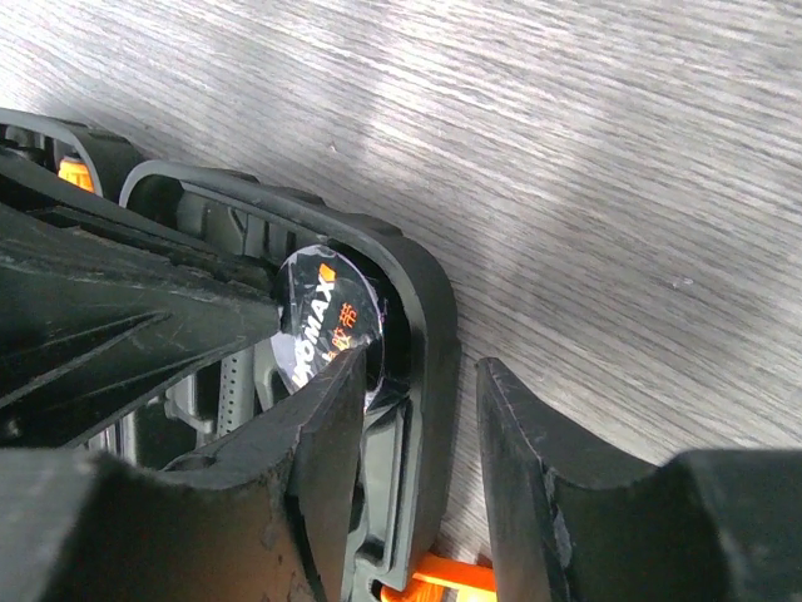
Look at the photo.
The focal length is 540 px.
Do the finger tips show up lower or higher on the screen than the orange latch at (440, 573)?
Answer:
higher
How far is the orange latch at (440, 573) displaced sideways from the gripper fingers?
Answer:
0.6 cm right
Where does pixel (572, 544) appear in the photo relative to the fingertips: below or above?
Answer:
below
